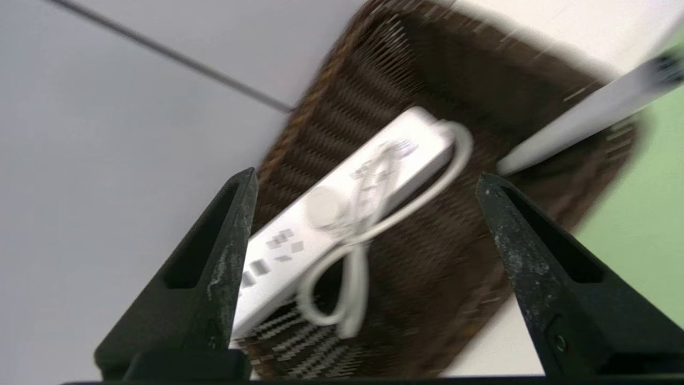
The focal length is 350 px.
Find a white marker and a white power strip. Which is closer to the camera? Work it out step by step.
White marker: pixel (582, 123), depth ≈ 16.8 cm
White power strip: pixel (332, 208), depth ≈ 26.0 cm
Compare the depths: 16.8 < 26.0
Closer to the camera: white marker
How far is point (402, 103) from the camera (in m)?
0.325
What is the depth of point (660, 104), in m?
0.239
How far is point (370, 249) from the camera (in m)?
0.334
